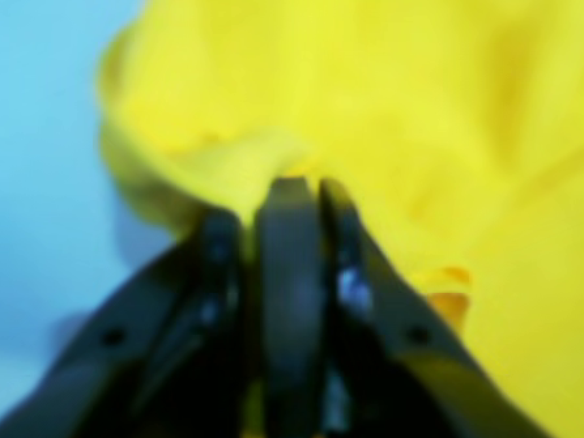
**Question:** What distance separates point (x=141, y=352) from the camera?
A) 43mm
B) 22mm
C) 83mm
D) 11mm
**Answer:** C) 83mm

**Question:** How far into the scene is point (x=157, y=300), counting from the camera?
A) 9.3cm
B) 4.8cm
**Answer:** A) 9.3cm

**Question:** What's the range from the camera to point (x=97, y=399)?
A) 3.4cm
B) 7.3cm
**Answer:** B) 7.3cm

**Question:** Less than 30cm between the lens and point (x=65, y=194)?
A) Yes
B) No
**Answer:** A) Yes

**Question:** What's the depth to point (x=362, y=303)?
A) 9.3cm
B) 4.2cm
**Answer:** A) 9.3cm

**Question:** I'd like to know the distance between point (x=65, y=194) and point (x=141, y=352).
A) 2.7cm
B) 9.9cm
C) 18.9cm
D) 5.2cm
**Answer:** B) 9.9cm

